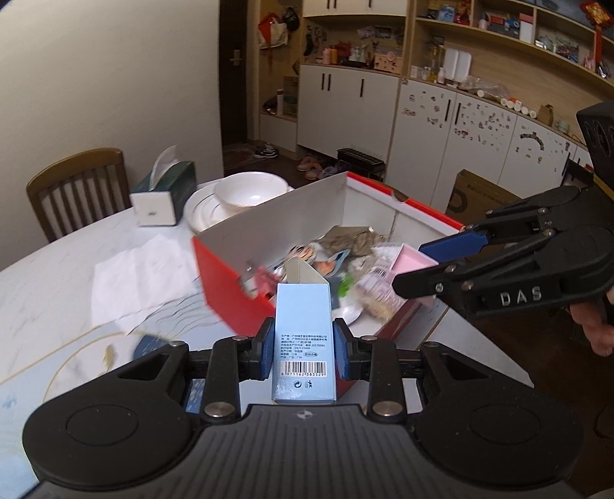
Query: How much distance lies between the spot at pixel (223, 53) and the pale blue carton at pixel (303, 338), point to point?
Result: 3149 millimetres
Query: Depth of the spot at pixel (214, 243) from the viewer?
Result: 323 millimetres
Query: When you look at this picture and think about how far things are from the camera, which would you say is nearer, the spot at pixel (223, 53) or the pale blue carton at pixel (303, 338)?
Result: the pale blue carton at pixel (303, 338)
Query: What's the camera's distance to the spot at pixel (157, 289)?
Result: 373 millimetres
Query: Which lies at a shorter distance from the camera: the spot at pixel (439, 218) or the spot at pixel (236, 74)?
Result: the spot at pixel (439, 218)
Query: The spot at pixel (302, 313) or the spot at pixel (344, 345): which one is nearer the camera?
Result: the spot at pixel (344, 345)
